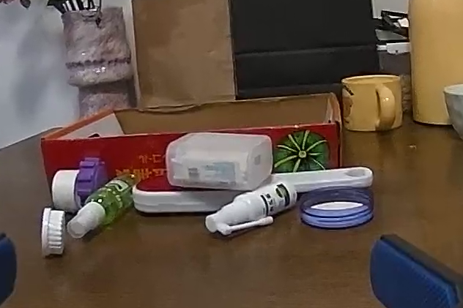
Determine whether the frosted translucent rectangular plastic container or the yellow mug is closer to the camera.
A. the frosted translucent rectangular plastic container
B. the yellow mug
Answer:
A.
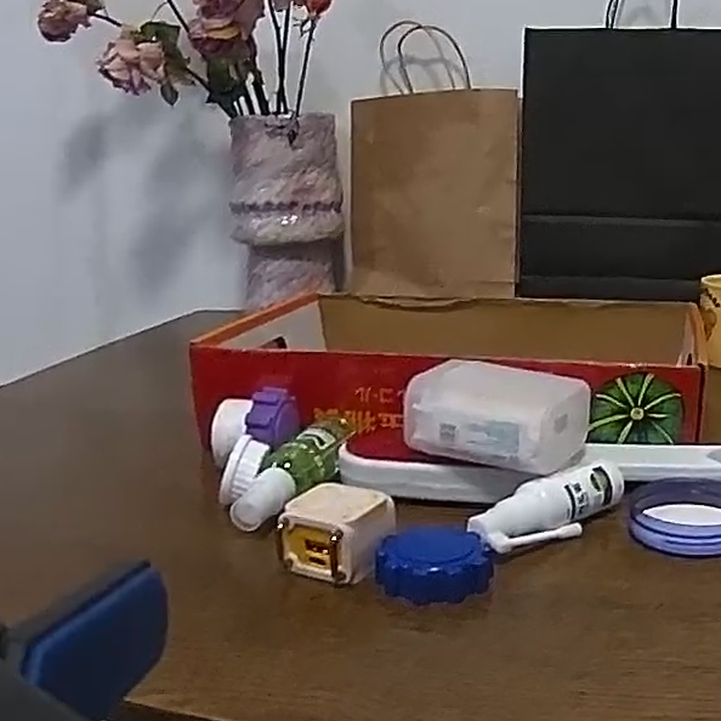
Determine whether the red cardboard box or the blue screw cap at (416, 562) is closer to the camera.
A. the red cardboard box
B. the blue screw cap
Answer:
B.
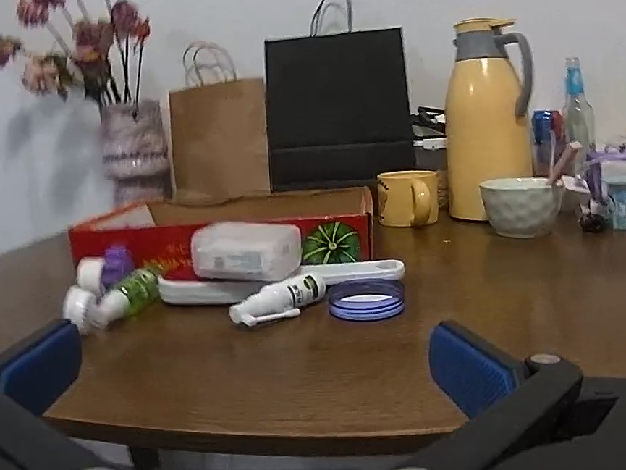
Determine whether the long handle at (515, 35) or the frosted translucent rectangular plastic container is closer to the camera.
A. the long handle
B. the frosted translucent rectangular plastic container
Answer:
B.
